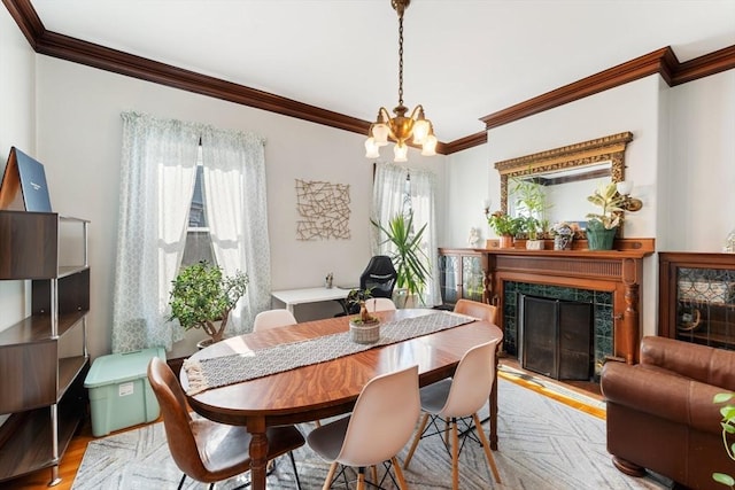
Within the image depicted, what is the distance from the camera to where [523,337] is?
3.45 m

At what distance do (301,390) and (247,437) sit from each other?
485mm

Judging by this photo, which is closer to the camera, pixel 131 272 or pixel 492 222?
pixel 131 272

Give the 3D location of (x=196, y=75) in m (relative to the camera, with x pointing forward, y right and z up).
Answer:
(2.92, -1.57, 1.57)

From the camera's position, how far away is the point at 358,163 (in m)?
4.10

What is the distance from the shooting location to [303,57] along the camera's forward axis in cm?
268

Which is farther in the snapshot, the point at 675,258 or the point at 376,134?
the point at 675,258

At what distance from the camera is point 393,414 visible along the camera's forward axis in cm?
127

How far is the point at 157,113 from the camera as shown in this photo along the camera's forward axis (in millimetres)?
2824

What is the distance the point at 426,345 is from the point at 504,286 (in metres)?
2.30

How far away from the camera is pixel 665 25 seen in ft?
7.47

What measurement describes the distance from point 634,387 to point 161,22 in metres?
3.76

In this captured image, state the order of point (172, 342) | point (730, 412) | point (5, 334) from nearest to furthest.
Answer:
1. point (730, 412)
2. point (5, 334)
3. point (172, 342)

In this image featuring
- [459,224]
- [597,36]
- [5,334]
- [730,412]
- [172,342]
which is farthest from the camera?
[459,224]

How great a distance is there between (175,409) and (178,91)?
9.41 feet

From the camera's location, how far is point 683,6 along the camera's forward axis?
2.09 meters

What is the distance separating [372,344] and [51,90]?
3102 millimetres

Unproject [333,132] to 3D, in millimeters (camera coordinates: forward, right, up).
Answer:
(3900, -417, 1385)

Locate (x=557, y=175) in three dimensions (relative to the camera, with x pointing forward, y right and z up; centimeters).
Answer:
(339, 203, 75)

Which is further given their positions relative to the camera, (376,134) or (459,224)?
(459,224)

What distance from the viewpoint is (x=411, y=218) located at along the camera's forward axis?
14.0ft

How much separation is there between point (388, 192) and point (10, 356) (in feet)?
12.0

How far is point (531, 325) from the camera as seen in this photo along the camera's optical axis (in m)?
3.42
